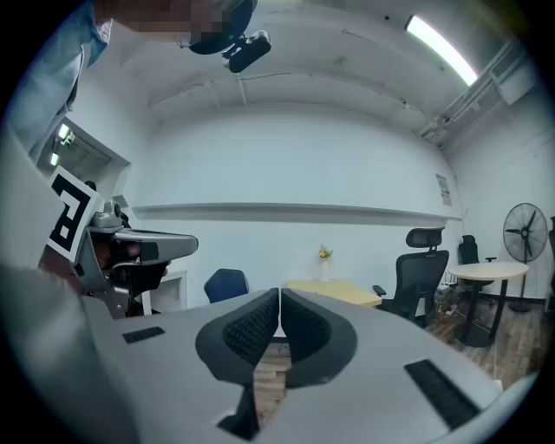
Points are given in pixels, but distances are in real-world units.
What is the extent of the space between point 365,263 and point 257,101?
9.532ft

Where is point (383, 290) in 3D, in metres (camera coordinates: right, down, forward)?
(1.125, 0.750, 1.093)

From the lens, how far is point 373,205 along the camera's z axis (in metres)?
1.378

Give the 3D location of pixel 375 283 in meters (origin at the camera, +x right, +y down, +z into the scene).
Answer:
(1.231, 0.794, 1.376)

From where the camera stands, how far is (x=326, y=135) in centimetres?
155.7

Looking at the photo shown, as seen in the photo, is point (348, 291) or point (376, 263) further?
point (376, 263)

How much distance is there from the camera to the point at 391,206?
4.495 ft

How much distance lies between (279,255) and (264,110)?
6.975 ft

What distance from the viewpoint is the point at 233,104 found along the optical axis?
1.687 meters

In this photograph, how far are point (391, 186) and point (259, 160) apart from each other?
177.3cm

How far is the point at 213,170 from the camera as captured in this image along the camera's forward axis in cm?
148.5

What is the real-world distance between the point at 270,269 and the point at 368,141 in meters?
2.255

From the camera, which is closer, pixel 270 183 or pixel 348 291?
pixel 348 291

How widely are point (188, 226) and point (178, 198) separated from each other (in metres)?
0.400

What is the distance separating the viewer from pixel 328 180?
1435 millimetres

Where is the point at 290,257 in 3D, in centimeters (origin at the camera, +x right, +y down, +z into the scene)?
(13.1, 41.6, 145.8)

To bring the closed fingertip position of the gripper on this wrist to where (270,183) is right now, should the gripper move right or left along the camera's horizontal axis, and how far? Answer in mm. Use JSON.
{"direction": "left", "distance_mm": 88}

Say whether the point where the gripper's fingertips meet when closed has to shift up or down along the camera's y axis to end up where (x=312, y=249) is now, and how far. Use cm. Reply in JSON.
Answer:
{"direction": "down", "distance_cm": 26.8}

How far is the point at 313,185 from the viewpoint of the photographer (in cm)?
142.7

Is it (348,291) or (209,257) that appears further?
(209,257)

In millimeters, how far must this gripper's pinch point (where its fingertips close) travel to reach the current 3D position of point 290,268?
1422

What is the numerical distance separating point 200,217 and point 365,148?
2.451 meters

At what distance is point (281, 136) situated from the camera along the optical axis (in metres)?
1.555

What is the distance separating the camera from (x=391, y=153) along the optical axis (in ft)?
4.975

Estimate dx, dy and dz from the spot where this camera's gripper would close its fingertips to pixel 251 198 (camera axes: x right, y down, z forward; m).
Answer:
(-0.297, -0.312, 1.307)
